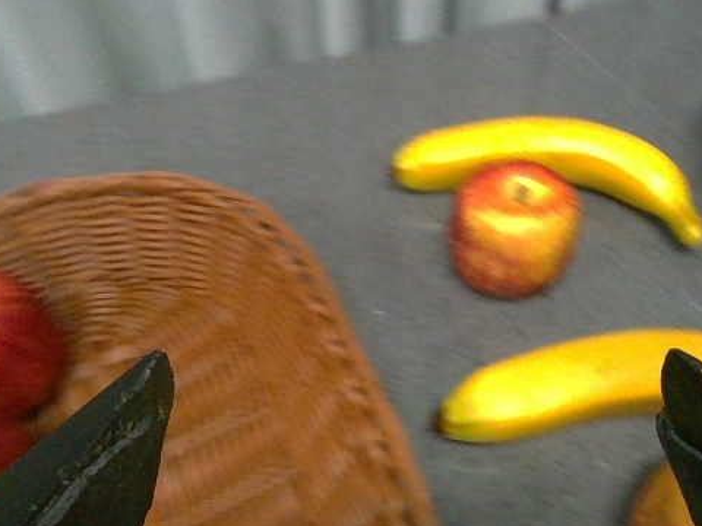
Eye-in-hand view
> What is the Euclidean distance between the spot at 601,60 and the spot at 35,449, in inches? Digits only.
21.7
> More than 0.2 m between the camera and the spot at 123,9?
Yes.
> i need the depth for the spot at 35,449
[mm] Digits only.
75
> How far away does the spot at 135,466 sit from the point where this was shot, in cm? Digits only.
8.6
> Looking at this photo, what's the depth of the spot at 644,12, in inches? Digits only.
22.5
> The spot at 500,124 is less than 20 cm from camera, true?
No.
